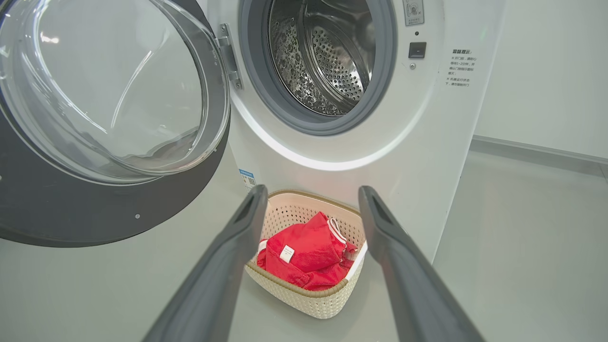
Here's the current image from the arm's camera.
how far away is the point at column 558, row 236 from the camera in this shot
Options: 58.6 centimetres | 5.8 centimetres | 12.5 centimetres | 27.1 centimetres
58.6 centimetres
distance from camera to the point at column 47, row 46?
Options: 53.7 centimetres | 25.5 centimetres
25.5 centimetres
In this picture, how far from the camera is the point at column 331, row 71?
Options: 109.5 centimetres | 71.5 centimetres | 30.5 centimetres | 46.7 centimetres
46.7 centimetres
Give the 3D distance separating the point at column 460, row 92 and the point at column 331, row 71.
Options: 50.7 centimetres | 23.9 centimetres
23.9 centimetres
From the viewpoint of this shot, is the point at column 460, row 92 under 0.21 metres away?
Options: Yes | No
No
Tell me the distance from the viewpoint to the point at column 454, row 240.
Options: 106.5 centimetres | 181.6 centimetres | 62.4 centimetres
62.4 centimetres
